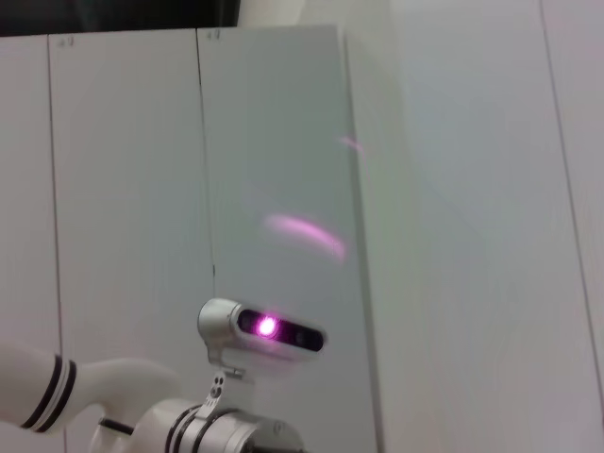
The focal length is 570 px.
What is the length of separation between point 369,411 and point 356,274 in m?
0.32

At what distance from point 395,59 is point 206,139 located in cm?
50.6

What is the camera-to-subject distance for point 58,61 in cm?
133.1

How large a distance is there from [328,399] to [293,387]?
0.282ft

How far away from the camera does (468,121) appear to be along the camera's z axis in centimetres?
79.3

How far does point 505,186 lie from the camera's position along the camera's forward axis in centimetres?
72.2

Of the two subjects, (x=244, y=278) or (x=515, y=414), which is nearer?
(x=515, y=414)

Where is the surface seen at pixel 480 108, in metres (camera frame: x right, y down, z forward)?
(0.228, -0.160, 0.760)

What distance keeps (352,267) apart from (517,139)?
0.71m

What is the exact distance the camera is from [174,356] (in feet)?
4.29

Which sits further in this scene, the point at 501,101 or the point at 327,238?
the point at 327,238

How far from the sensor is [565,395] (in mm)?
640

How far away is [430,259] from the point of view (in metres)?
0.95

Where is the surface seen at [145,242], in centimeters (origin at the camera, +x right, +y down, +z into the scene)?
(-37.4, 3.1, 131.9)

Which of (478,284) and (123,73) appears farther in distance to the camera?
(123,73)

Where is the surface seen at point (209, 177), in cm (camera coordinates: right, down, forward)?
(-23.2, -11.9, 134.0)

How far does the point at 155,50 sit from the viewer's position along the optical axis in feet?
4.43

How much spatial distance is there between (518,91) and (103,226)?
97.0cm

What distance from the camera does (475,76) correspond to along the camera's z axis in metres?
0.76

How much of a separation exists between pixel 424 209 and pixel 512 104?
0.30 m

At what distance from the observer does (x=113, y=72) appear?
1339 millimetres
